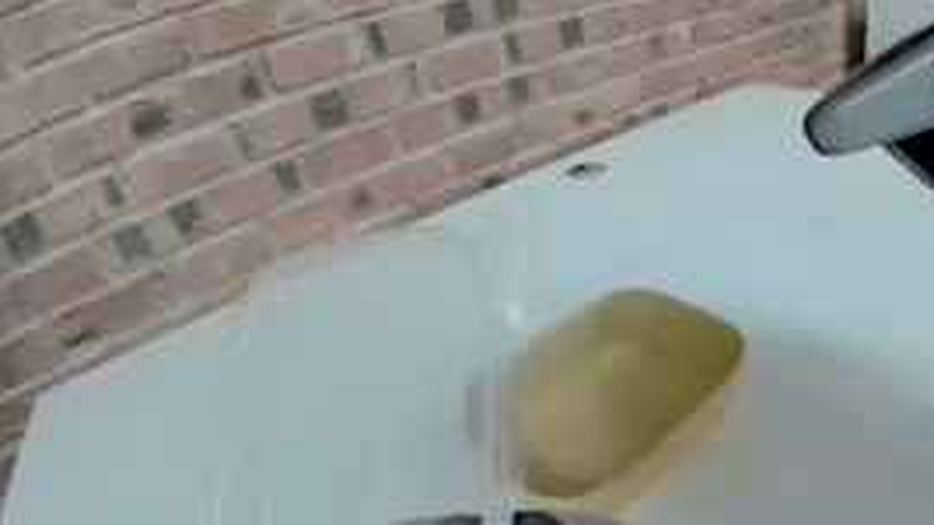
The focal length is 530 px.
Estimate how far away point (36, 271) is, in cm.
45.2
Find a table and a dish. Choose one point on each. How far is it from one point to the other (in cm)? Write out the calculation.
Table: at (883, 306), depth ~ 36.2 cm
Dish: at (624, 390), depth ~ 34.8 cm
Offset across the image ~ 22.2 cm
Depth offset = 36.2 - 34.8 = 1.4 cm
Distance = sqrt(offset across the image**2 + depth offset**2) = sqrt(22.2**2 + 1.4**2) = 22.2 cm
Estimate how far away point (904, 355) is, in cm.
31.6
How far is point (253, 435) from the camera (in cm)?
38.2
